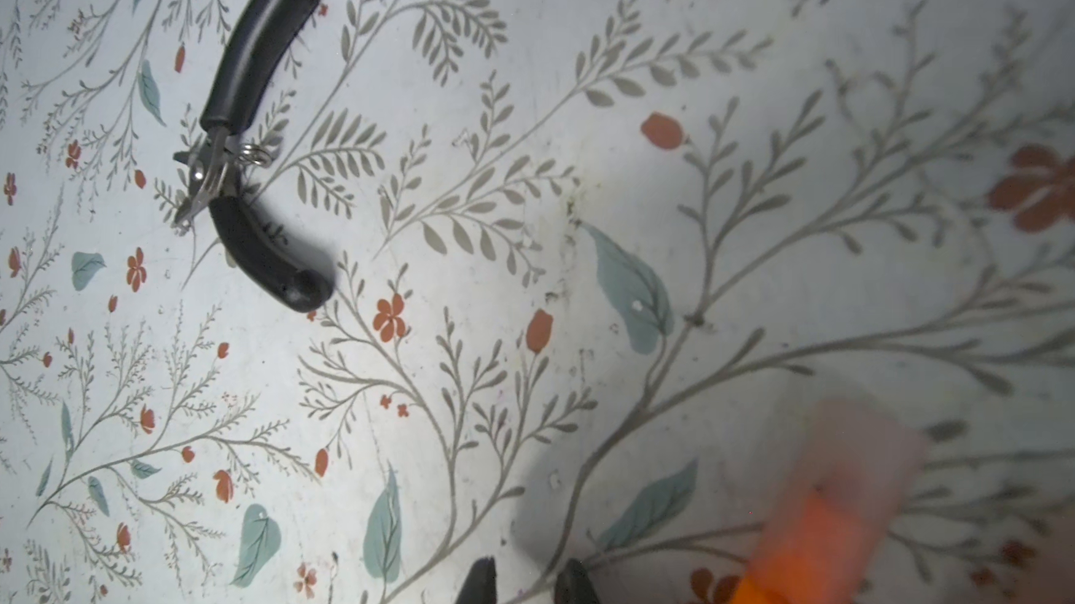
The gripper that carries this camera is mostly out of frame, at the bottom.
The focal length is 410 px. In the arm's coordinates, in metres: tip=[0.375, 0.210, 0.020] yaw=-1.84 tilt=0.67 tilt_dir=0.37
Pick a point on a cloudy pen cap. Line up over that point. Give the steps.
Cloudy pen cap: at (862, 480)
Going straight down, the gripper lands at: (540, 567)
Error right in the image: about 0.063 m
Error up in the image: about 0.028 m
Image right, in the arm's axes = (cos(yaw), sin(yaw)) = (cos(-1.84), sin(-1.84)) = (-0.266, -0.964)
Image up, in the arm's axes = (-sin(yaw), cos(yaw)) = (0.964, -0.266)
Move = error right * image right + error up * image up = 0.063 * (-0.266, -0.964) + 0.028 * (0.964, -0.266) = (0.010, -0.068) m
Goal = tip + move = (0.375, 0.210) + (0.010, -0.068) = (0.385, 0.142) m
Distance to move = sqrt(0.010^2 + (-0.068)^2) = 0.069 m
Lined up to begin with (within 0.02 m)? 0.069 >= 0.02, so no
